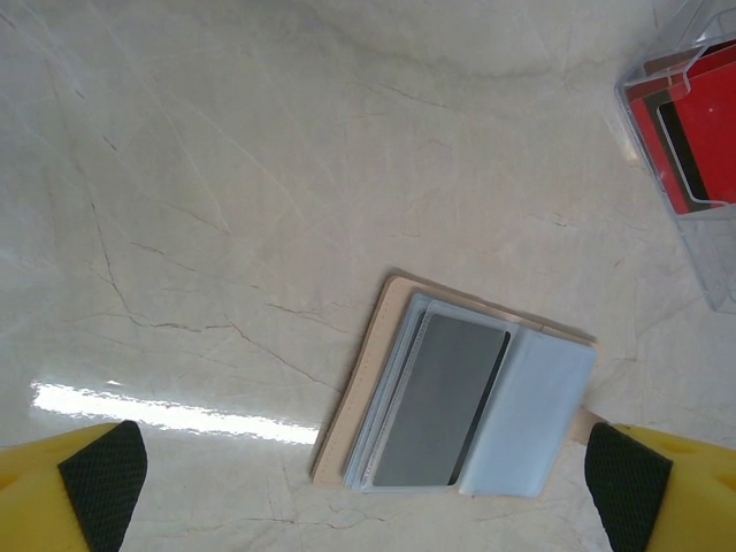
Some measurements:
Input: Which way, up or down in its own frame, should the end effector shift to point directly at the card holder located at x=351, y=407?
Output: down
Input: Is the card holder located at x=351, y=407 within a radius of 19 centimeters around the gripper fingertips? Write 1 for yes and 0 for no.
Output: 1
